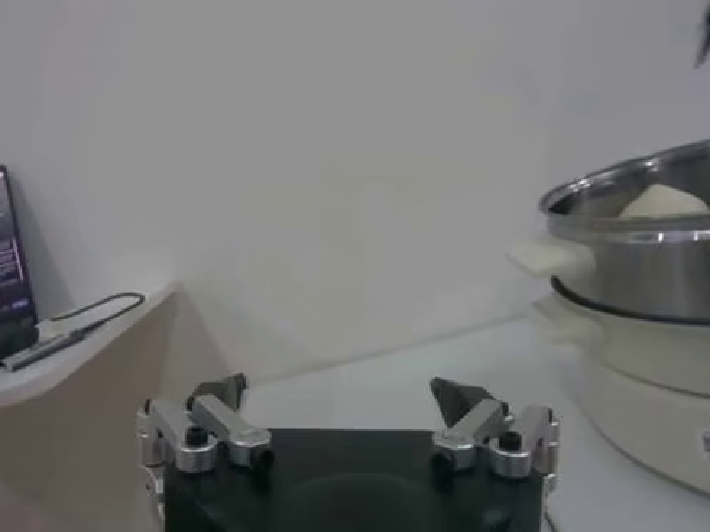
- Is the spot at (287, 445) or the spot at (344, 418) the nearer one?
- The spot at (287, 445) is closer to the camera.
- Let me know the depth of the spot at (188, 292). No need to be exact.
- It's 74 centimeters away.
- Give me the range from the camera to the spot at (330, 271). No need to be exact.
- Its depth is about 73 centimeters.
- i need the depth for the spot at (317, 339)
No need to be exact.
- I'd say 76 centimeters.
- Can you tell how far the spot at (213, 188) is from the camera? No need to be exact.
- The spot at (213, 188) sits about 71 centimeters away.
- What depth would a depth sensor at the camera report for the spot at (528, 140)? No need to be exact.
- That's 69 centimeters.
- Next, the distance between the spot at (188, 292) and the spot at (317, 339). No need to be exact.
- I'd say 22 centimeters.
